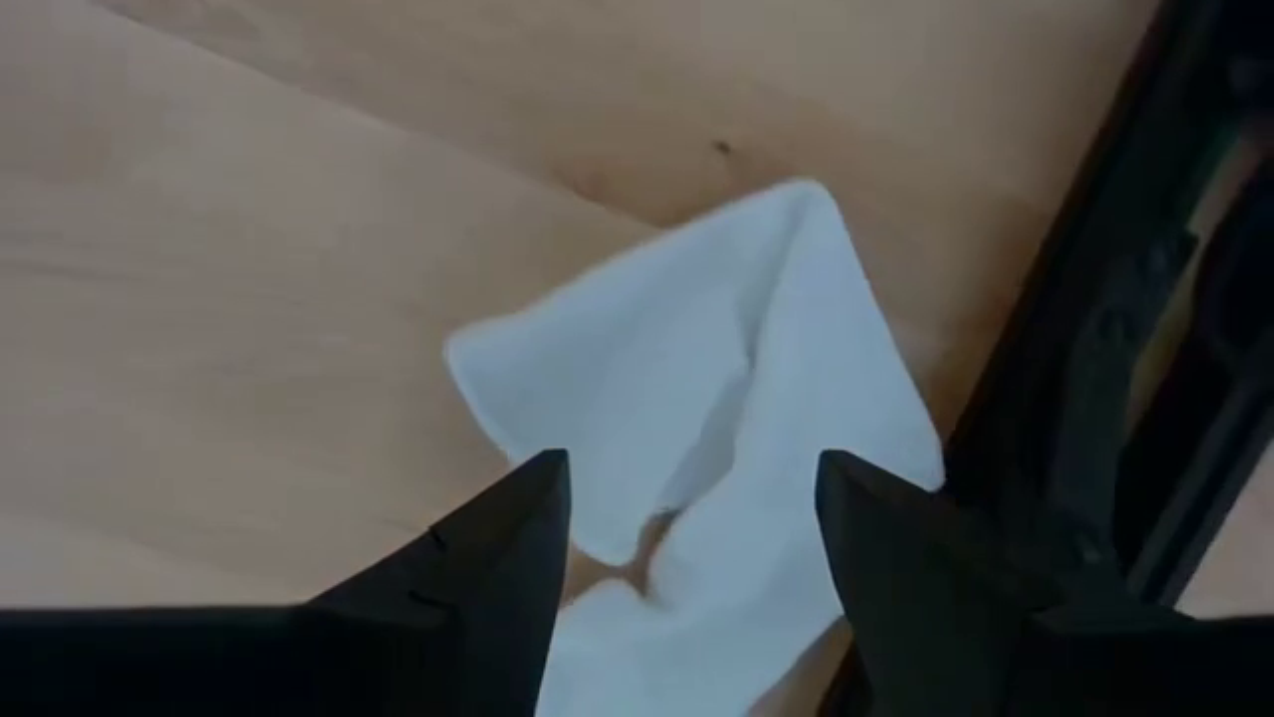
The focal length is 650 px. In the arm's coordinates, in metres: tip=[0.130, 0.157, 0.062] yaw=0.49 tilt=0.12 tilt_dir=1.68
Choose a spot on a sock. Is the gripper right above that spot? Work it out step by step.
Sock: pixel (719, 431)
Spot straight below the gripper: (678, 380)
Offset right in the image: about 0.011 m
Offset up in the image: about -0.013 m
Image right, in the arm's axes = (cos(yaw), sin(yaw)) = (cos(0.49), sin(0.49)) = (0.882, 0.471)
Image up, in the arm's axes = (-sin(yaw), cos(yaw)) = (-0.471, 0.882)
Move = offset right * image right + offset up * image up = 0.011 * (0.882, 0.471) + (-0.013) * (-0.471, 0.882) = (0.016, -0.006) m
New position = tip + move = (0.130, 0.157) + (0.016, -0.006) = (0.146, 0.151) m
Distance to move = sqrt(0.016^2 + (-0.006)^2) = 0.017 m
Lined up (within 0.02 m)? 0.017 < 0.02, so yes
